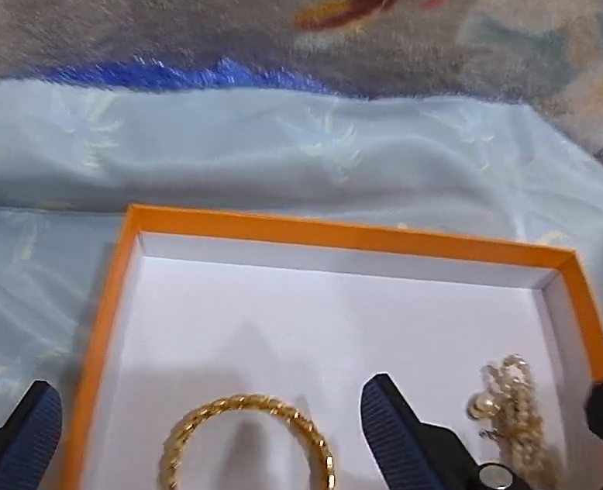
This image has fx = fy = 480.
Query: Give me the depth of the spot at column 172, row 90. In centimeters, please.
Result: 21.7 cm.
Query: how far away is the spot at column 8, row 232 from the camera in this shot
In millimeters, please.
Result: 190 mm.
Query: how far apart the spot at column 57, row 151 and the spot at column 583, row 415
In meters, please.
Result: 0.263 m.
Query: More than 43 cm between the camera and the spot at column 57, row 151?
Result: No.
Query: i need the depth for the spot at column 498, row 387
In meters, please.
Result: 0.186 m.
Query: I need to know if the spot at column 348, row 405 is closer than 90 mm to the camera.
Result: No.
